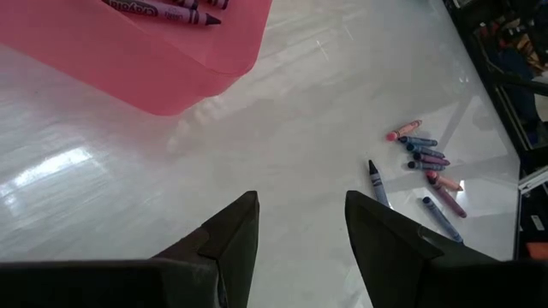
Q: On the image's horizontal axis, does the pink tray near x=163, y=63 fall left or right of the dark blue crayon near x=419, y=141?
A: left
Q: Work out the camera-relative left/right, up/down and forward/back move that takes the pink tray near x=163, y=63 to the spot where the pink crayon near x=408, y=127 is. In inches, please.
A: right: 8.1, then down: 0.1, then forward: 8.9
Q: To be at the dark blue crayon near x=419, y=141, must the pink tray near x=163, y=63 go farther from the camera or closer to it?
A: farther
Q: To be placed on the dark blue crayon near x=419, y=141, does the pink tray near x=163, y=63 have to go down or up in the frame?
A: down
